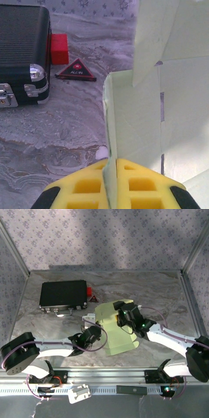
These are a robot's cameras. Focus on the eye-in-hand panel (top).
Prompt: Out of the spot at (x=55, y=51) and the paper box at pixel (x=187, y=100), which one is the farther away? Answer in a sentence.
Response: Between the spot at (x=55, y=51) and the paper box at pixel (x=187, y=100), the object deeper in the scene is the spot at (x=55, y=51).

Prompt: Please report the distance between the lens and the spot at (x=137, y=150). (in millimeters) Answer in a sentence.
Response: The distance from the camera to the spot at (x=137, y=150) is 108mm.

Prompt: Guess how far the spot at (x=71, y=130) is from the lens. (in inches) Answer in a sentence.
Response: In this image, the depth of the spot at (x=71, y=130) is roughly 9.1in.

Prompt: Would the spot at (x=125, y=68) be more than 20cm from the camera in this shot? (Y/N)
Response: Y

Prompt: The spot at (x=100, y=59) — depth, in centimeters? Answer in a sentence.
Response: In this image, the depth of the spot at (x=100, y=59) is roughly 34.3cm.

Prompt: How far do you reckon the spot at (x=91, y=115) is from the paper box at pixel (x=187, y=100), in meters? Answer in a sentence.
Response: Measured in 3D, the distance from the spot at (x=91, y=115) to the paper box at pixel (x=187, y=100) is 0.146m.

